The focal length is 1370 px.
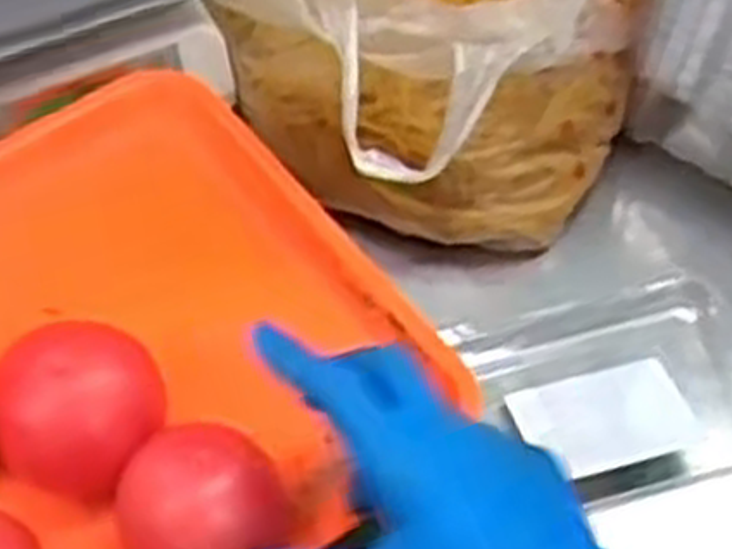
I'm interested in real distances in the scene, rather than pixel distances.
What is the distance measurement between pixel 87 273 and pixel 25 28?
0.16 metres

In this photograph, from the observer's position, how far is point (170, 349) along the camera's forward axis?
557 millimetres

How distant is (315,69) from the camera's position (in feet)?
2.26

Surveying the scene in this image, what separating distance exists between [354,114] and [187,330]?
143mm

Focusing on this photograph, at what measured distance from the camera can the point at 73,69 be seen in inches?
26.83

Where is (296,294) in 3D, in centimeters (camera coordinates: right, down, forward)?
(-2.8, 0.8, 55.6)

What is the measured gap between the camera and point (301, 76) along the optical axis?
27.18 inches

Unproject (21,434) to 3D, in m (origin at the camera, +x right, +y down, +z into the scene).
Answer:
(-0.121, 0.056, 0.481)

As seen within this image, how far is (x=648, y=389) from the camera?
2.152ft

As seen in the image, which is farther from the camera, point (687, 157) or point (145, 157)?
point (687, 157)

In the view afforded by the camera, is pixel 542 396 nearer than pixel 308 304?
No

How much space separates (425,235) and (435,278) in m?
0.02

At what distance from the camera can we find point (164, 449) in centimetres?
47.6

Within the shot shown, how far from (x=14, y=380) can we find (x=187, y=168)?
0.14 metres

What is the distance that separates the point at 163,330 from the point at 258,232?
0.06m

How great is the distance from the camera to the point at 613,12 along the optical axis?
678mm

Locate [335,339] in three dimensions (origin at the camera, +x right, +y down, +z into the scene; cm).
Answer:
(-1.2, 2.6, 54.4)

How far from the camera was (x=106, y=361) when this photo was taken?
493 millimetres

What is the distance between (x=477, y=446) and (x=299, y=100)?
11.64 inches

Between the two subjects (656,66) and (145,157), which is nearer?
(145,157)

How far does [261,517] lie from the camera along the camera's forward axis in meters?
0.47
